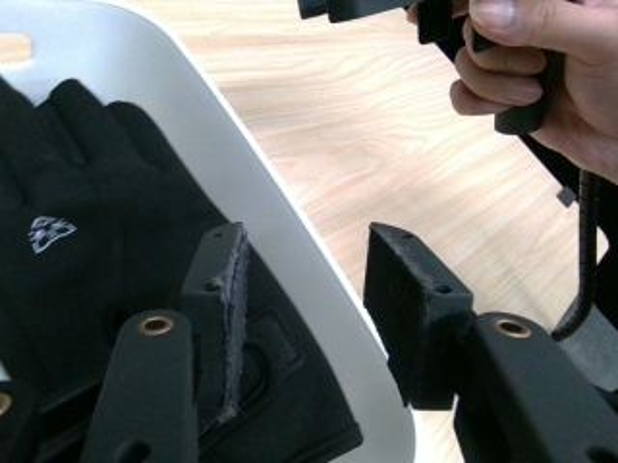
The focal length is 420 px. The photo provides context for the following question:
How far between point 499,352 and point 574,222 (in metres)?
0.60

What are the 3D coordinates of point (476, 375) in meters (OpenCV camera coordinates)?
(0.028, 0.025, 0.074)

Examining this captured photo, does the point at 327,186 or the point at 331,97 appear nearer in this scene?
the point at 327,186

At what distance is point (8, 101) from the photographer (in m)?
0.17

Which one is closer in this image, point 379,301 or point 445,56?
point 379,301

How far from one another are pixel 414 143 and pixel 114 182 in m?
0.38

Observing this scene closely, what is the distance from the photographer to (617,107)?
0.22m

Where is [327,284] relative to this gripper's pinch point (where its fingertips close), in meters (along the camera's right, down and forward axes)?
(0.009, 0.018, 0.087)

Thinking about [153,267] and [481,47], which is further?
[481,47]

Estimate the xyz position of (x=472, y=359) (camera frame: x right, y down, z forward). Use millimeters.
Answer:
(27, 21, 72)

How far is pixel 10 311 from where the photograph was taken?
13.1cm

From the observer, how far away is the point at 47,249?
0.455 feet

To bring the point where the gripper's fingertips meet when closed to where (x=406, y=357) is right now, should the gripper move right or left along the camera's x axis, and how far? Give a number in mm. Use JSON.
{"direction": "right", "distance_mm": 20}

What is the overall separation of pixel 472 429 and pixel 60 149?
16.9 centimetres

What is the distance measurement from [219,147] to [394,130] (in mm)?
298

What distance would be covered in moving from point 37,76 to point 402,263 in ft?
0.79

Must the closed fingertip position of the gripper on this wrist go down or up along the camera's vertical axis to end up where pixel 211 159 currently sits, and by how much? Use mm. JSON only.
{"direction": "up", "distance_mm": 48}

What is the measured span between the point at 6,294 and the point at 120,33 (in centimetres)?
16.4

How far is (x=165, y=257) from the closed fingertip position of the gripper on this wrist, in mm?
63

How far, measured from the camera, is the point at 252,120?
0.37 m

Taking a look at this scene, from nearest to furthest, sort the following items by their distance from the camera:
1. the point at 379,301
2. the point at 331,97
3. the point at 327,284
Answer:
the point at 379,301
the point at 327,284
the point at 331,97

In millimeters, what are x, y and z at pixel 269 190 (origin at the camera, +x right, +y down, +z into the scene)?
(-21, -21, 212)

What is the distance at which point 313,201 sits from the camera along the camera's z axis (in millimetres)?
356

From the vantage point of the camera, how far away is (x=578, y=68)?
209mm

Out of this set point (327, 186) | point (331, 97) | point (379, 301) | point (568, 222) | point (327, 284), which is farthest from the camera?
point (568, 222)

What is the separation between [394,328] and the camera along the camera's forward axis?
91mm

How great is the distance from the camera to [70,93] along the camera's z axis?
17.5 cm
